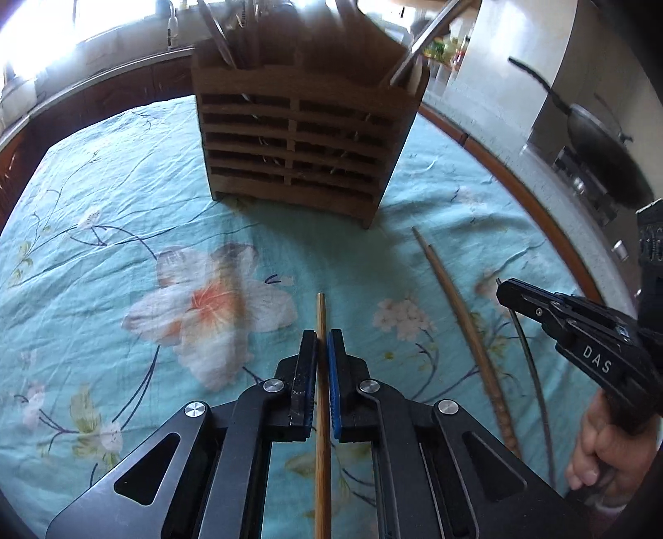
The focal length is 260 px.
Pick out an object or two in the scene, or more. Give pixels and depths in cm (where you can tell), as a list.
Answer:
- light wooden chopstick [321, 315]: 14.1 cm
- dark pan [601, 149]
- slatted wooden utensil holder [303, 137]: 15.2 cm

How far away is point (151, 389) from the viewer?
112mm

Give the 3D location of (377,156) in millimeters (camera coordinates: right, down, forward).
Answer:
(39, -78, 156)

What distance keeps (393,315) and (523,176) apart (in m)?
0.38

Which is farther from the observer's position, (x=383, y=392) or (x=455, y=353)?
(x=455, y=353)

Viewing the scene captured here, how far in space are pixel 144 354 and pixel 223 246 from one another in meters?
0.09

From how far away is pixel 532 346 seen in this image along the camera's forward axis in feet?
0.54

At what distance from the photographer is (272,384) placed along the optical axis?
0.08 metres

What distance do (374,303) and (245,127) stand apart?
0.490 ft

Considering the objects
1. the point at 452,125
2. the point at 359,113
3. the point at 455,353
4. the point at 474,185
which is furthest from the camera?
the point at 452,125

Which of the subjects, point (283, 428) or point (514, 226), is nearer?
point (283, 428)

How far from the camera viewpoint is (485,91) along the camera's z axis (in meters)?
0.53

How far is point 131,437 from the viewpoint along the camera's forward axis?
92mm

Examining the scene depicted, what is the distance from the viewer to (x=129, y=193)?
195 millimetres

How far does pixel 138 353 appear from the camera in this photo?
12.2cm

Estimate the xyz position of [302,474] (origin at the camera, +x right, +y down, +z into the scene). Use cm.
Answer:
(-0.9, 10.6, 10.2)

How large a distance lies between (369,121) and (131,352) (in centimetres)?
20.5

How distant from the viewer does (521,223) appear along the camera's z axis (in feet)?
0.89
